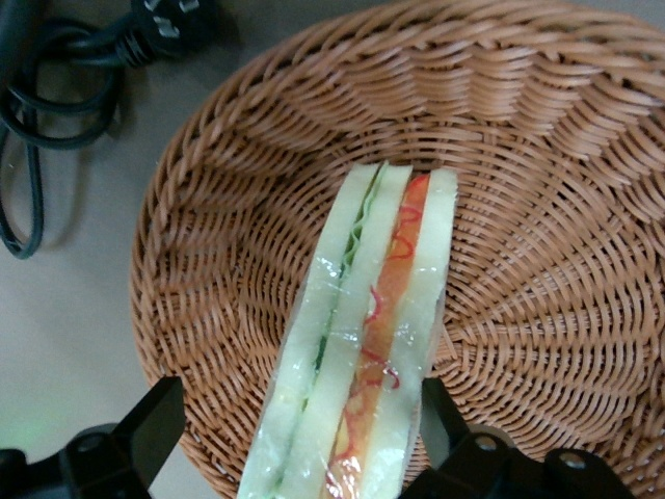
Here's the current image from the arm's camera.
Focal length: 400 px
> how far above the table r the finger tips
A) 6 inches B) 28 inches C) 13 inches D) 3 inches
D)
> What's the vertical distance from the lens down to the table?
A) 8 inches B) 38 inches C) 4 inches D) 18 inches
A)
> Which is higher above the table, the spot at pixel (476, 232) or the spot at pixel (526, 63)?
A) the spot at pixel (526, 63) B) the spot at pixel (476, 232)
A)
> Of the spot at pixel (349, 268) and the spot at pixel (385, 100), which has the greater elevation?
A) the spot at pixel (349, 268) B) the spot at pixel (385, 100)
A)
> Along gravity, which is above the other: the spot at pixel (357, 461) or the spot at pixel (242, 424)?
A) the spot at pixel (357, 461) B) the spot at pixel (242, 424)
A)
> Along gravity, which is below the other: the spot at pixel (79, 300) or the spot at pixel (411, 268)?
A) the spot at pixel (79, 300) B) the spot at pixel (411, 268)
A)
